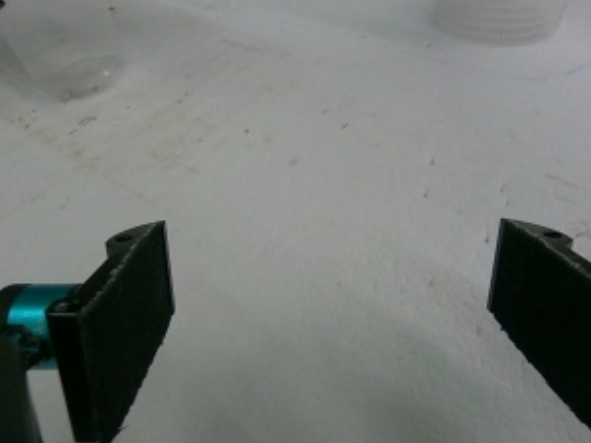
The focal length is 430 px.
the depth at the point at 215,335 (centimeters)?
12.8 cm
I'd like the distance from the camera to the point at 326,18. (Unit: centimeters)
26.9 cm
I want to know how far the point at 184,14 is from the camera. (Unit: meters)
0.290 m
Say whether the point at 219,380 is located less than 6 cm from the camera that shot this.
no
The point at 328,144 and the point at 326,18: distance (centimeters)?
12.6 cm
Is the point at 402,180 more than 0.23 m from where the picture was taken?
no
